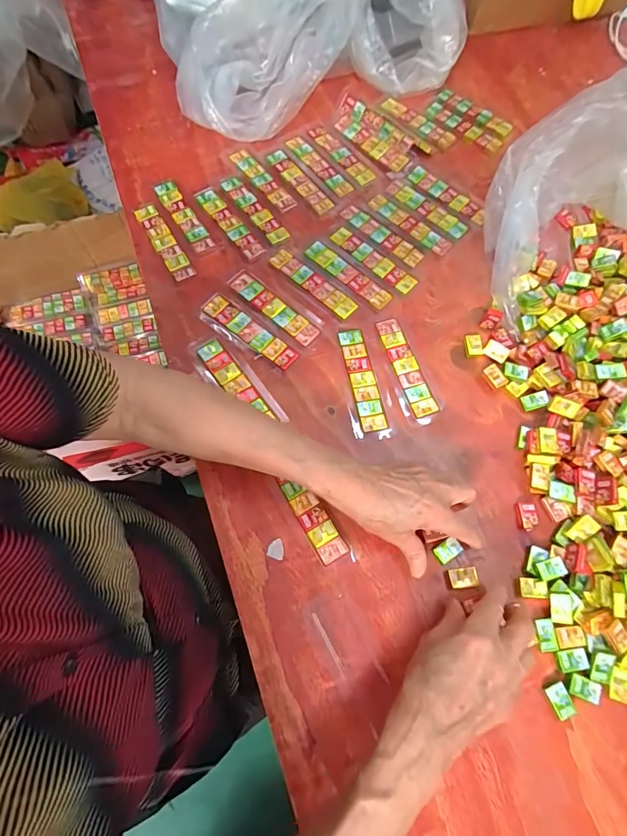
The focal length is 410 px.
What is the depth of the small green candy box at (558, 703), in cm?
34.9
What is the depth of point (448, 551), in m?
0.38
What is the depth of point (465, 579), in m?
0.38
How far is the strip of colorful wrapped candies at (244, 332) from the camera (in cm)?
45.7
